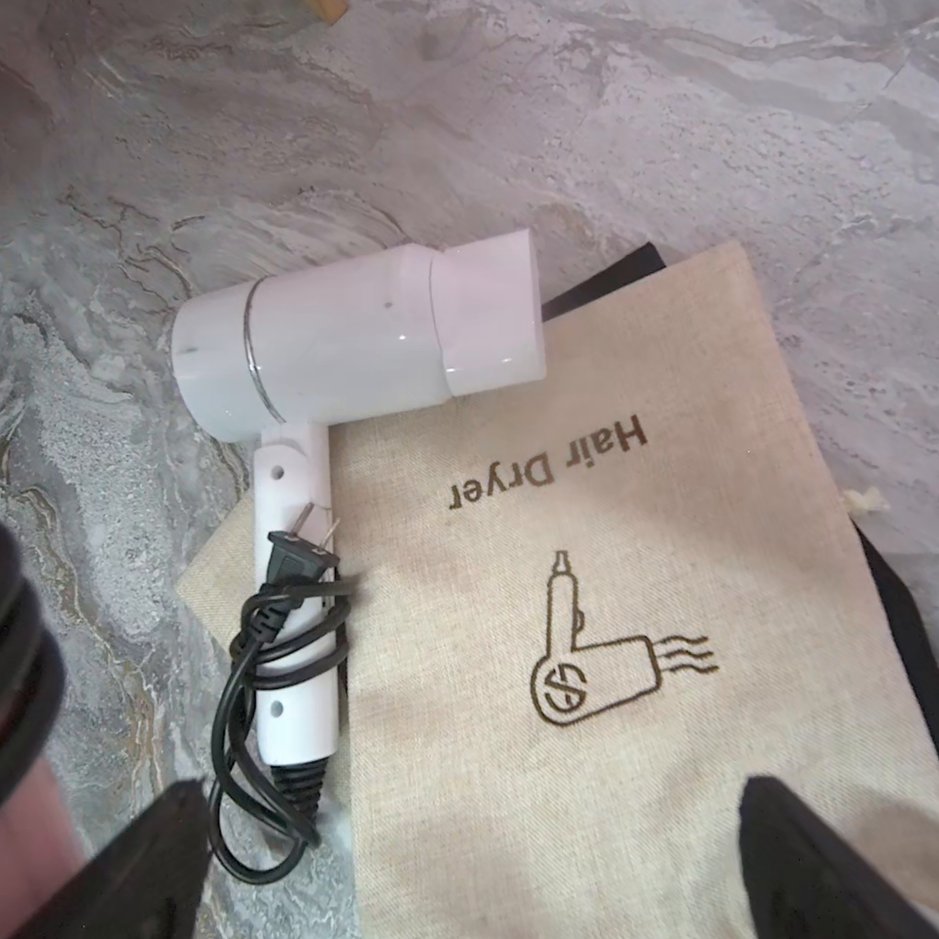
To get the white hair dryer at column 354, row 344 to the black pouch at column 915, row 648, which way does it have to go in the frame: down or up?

Down

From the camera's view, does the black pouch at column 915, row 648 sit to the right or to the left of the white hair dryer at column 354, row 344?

Right

